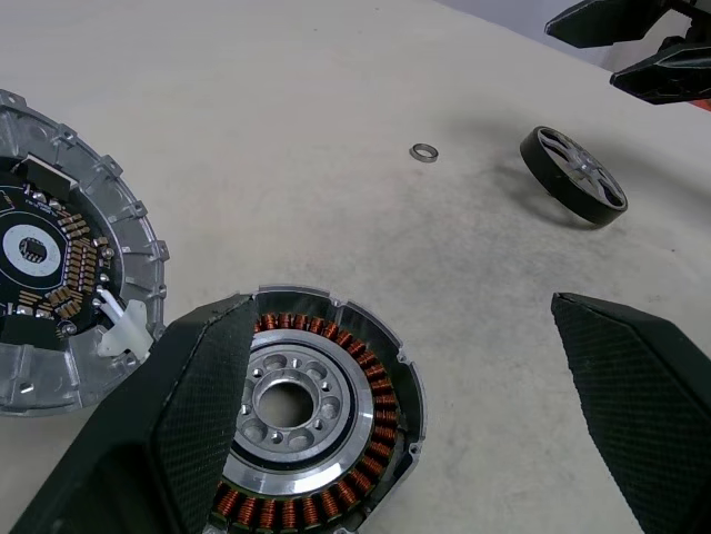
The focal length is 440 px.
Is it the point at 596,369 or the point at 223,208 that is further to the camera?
the point at 223,208

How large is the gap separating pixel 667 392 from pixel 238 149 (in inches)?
9.45

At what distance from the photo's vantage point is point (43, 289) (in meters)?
0.113

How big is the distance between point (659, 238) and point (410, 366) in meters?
0.225

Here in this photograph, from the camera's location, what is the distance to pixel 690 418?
6.1 cm

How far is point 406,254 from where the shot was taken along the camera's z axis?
23.0cm

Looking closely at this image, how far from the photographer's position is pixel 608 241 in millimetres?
274

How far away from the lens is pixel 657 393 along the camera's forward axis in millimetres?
67

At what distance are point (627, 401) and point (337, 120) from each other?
10.62 inches

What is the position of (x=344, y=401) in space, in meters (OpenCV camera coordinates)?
(-0.003, 0.046, 0.155)

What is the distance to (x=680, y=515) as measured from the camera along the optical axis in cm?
6.2

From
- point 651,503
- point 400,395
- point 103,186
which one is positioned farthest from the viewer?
point 400,395

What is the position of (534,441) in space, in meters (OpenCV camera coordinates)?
(0.071, 0.068, 0.172)

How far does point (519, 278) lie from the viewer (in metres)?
0.235

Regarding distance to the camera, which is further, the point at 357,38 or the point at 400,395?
the point at 357,38

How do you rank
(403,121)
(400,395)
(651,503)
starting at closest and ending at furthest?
(651,503) → (400,395) → (403,121)

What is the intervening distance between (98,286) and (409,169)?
0.206 metres

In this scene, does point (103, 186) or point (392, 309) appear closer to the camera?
point (103, 186)

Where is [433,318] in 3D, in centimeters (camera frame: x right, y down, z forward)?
(3.7, 2.3, 20.5)

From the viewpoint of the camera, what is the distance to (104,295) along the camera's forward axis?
0.390ft

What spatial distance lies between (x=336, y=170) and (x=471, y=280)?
104 mm

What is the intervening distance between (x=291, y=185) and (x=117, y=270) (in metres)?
0.136

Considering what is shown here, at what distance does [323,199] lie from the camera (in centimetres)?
24.4
